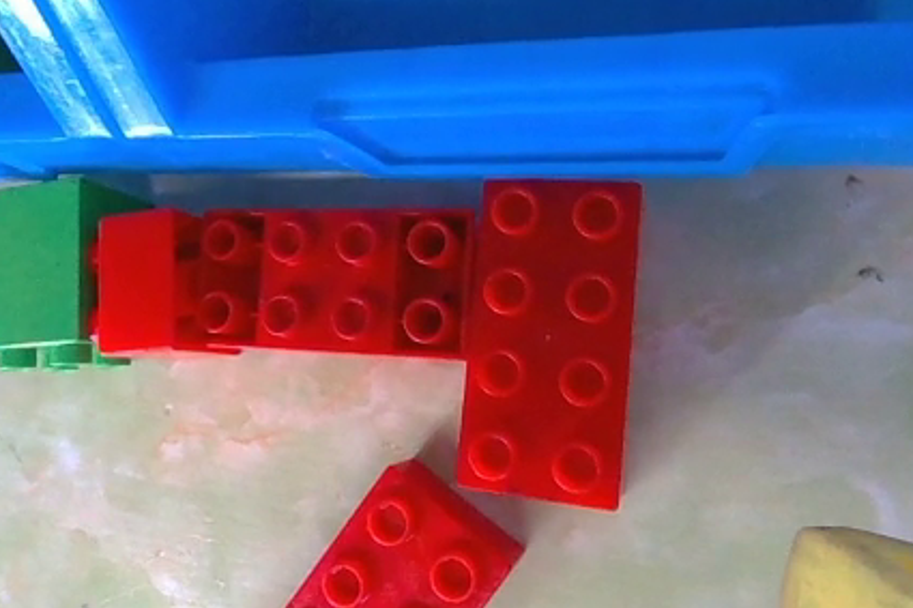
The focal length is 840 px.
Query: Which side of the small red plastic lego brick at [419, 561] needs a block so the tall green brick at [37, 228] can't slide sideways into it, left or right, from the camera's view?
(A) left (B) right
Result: A
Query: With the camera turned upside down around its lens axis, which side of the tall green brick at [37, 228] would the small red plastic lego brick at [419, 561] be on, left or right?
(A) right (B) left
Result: B
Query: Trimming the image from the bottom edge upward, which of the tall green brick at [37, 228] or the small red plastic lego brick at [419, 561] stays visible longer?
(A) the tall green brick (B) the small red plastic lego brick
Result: A
